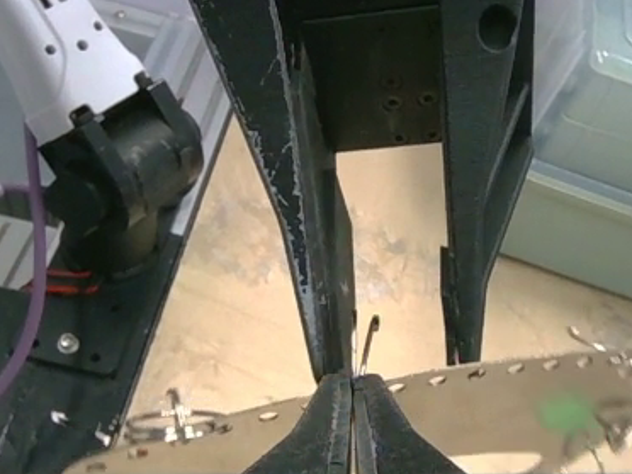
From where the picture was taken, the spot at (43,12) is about 41.7cm away.
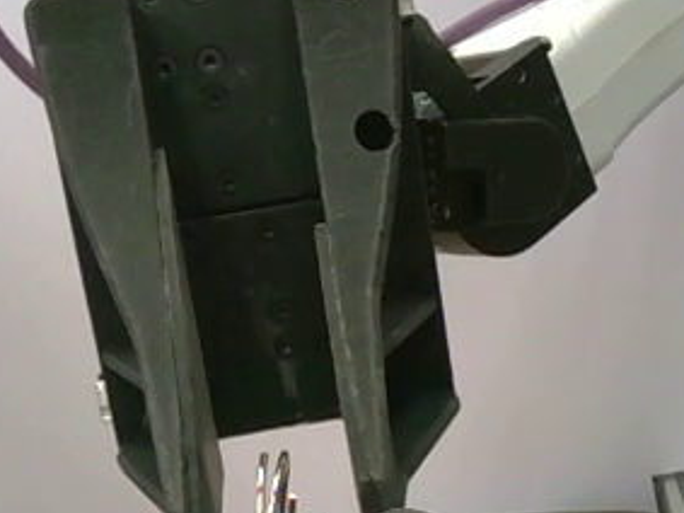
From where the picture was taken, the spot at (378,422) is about 16.9cm away.
